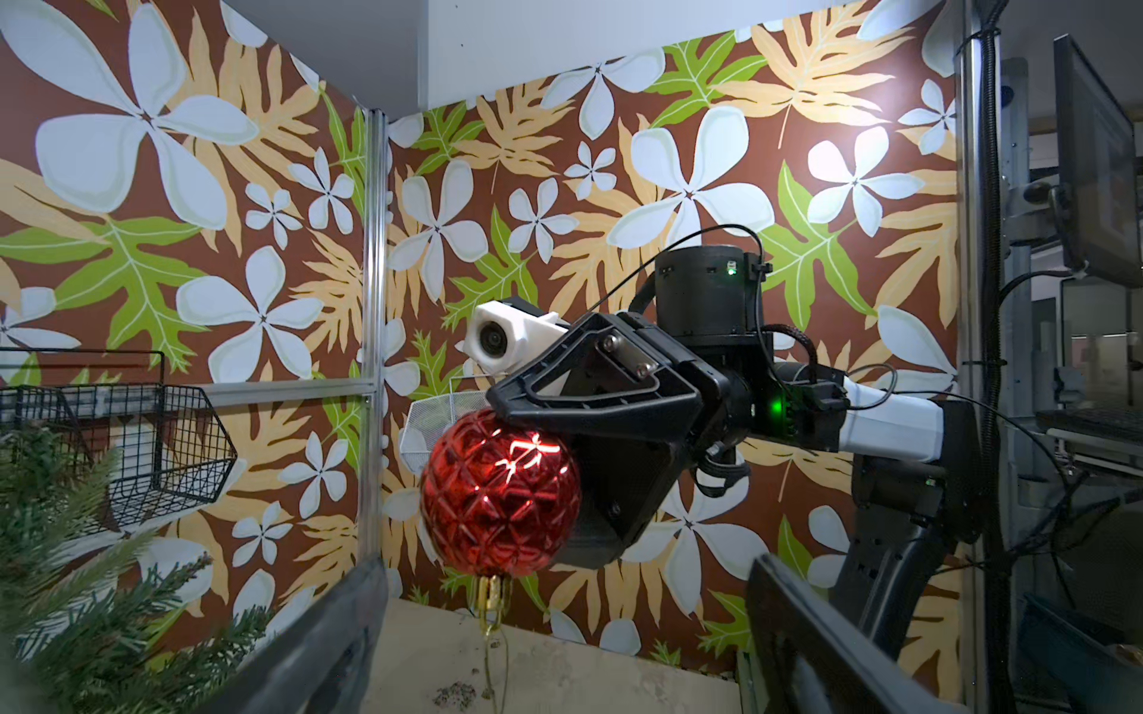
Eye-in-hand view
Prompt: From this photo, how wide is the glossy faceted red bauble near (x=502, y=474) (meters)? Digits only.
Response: 0.051

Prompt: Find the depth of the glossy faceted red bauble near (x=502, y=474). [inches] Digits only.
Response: 4.9

